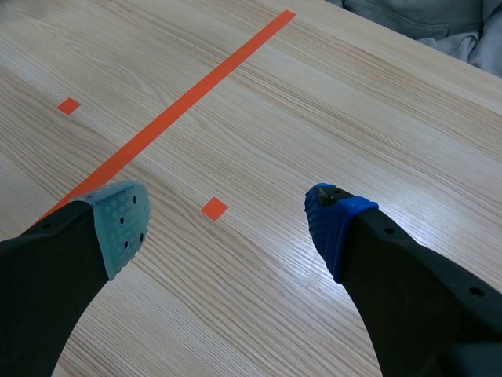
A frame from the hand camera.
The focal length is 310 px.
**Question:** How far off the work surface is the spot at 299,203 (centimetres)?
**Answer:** ~0.0 centimetres

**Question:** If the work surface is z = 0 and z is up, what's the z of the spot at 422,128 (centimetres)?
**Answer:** ~0.0 centimetres

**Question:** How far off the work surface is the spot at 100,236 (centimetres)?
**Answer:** ~18.0 centimetres

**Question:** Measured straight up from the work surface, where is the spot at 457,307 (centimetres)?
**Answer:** ~21.5 centimetres

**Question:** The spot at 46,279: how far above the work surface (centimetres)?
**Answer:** ~19.7 centimetres

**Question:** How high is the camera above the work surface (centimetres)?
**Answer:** ~28.0 centimetres

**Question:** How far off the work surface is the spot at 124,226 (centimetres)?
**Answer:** ~17.0 centimetres

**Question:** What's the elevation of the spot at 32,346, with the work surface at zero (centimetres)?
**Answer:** ~19.2 centimetres

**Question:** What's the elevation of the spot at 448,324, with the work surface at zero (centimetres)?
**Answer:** ~21.1 centimetres

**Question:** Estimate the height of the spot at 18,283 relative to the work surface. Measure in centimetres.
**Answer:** ~20.5 centimetres

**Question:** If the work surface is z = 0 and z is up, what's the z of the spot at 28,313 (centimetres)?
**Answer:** ~19.8 centimetres

